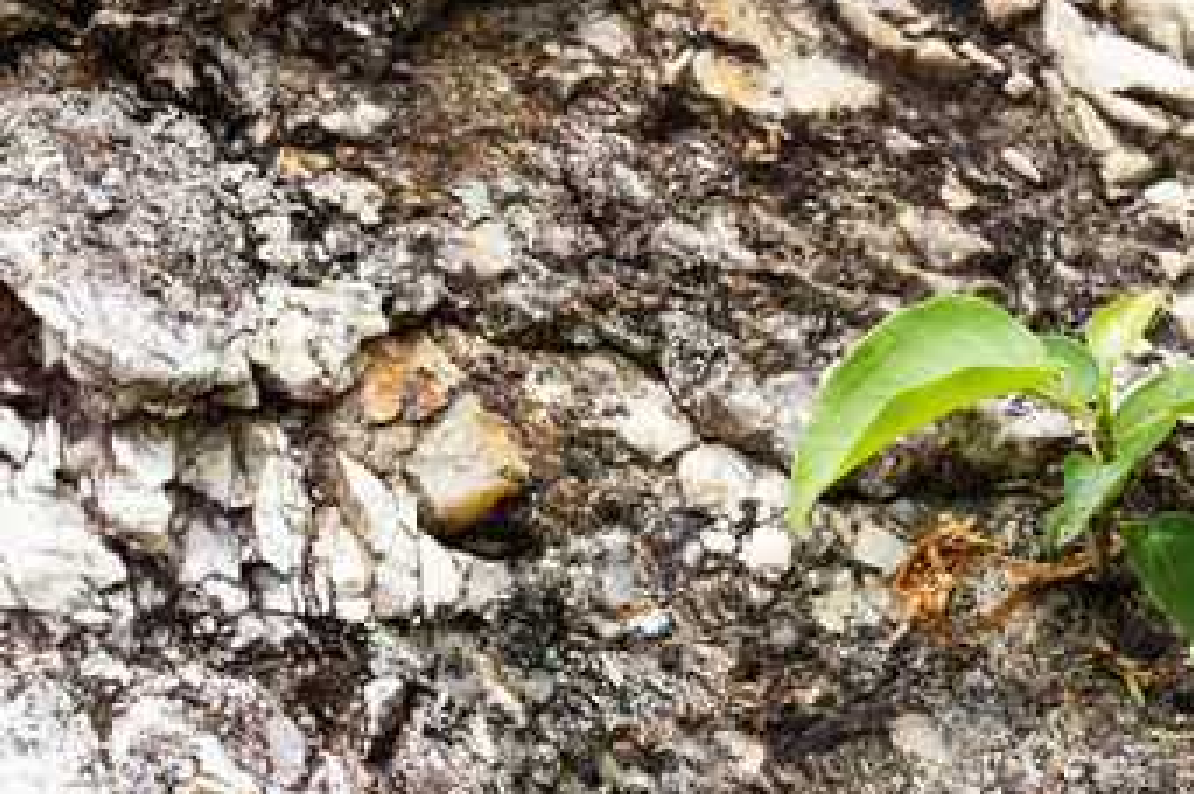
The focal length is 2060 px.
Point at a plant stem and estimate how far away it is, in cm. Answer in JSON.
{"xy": [1104, 515], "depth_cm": 43.5}
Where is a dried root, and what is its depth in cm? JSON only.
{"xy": [950, 571], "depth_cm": 44.6}
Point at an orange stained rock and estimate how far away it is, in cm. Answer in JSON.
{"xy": [467, 466], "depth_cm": 43.4}
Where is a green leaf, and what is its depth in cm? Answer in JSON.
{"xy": [912, 386], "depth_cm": 39.3}
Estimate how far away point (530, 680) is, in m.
0.42
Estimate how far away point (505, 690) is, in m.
0.42
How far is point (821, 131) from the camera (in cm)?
47.5
